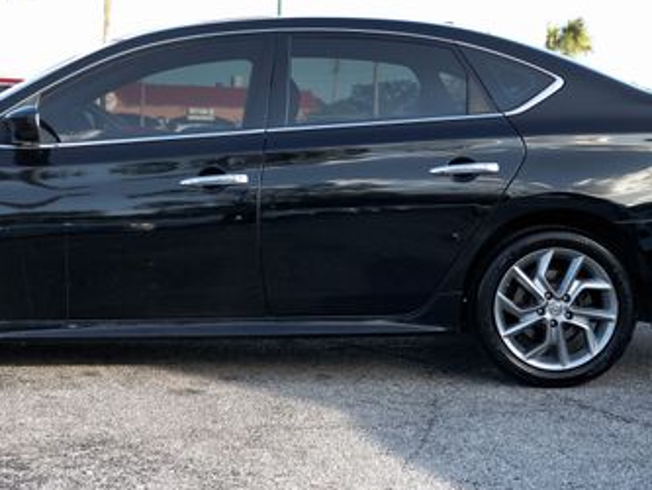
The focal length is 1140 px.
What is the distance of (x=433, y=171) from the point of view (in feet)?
16.9

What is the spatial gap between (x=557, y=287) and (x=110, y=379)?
2050 millimetres

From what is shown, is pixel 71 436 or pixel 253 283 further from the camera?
pixel 253 283

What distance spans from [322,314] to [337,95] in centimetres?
101

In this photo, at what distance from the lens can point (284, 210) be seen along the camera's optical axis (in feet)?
16.5

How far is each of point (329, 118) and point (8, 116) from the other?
1.46 m

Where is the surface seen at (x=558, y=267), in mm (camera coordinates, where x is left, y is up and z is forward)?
(-1042, -99, 5257)

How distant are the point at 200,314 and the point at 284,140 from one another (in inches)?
34.2

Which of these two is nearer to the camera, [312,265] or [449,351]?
[312,265]

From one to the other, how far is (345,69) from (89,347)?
2014 mm

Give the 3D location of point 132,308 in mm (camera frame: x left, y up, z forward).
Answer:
(857, -283, 4999)

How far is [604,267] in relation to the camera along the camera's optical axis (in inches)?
205

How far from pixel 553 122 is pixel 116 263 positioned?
6.84 ft

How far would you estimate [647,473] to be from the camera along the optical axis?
3.94 meters

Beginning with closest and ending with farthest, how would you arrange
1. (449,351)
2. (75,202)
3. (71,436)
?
(71,436) → (75,202) → (449,351)

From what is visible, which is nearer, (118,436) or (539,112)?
(118,436)

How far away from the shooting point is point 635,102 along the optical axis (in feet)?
17.7

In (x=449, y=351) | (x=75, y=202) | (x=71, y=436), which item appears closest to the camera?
(x=71, y=436)

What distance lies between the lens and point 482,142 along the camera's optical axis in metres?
5.21

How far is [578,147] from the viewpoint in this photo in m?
5.26

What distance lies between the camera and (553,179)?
5.19m

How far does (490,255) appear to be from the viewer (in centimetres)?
524

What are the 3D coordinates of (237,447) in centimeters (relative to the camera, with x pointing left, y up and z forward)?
(32, -72, 408)
